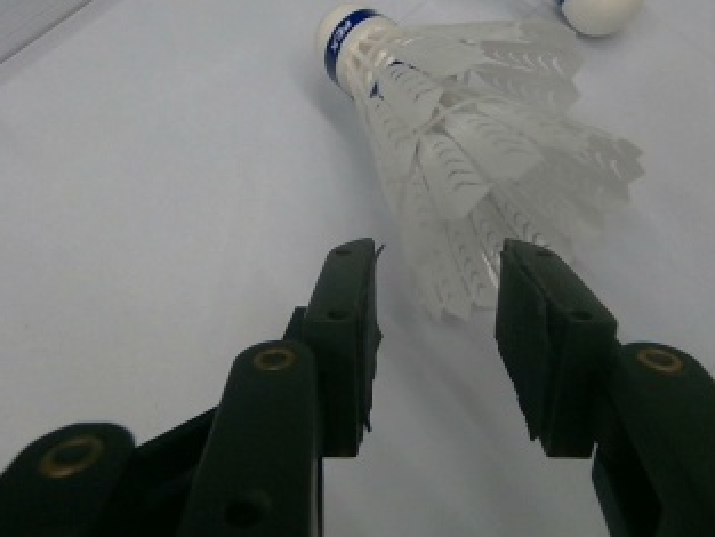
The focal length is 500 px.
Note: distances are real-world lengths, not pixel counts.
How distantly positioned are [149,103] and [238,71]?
3.3 cm

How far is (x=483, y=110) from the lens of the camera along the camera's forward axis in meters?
0.11

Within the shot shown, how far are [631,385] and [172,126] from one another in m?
0.16

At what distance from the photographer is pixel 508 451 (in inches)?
5.28

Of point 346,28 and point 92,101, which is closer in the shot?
point 346,28

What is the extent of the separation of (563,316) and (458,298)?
69 mm

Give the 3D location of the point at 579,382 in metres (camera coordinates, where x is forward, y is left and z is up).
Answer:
(0.074, -0.034, -0.018)

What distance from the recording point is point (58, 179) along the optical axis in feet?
0.58

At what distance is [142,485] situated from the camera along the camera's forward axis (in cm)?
6.3

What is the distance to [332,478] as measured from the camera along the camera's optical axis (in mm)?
139

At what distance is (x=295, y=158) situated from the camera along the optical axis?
0.17 m

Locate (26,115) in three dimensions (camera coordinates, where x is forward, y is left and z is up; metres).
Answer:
(0.184, 0.116, 0.054)

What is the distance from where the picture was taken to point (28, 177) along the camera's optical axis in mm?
177

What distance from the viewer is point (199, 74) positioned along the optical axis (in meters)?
0.18

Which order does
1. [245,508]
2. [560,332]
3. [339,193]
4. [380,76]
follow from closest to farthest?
1. [245,508]
2. [560,332]
3. [380,76]
4. [339,193]

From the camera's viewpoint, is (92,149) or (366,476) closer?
(366,476)

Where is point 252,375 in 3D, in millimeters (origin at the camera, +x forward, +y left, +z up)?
(70, 14, -15)

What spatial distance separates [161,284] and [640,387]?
5.49 inches

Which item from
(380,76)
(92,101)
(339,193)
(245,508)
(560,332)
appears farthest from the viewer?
(92,101)

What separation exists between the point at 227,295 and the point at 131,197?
0.160 ft

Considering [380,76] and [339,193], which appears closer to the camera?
[380,76]

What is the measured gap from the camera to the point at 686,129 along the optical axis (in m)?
0.15

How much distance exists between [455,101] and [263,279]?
79 mm
